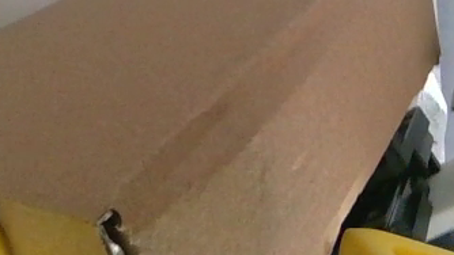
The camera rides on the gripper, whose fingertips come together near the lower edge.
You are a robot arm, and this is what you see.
1. Quick one: in the hand's frame, is the paper box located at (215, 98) up or down from the tool line, and how far (inches)?
Up by 1 inch.
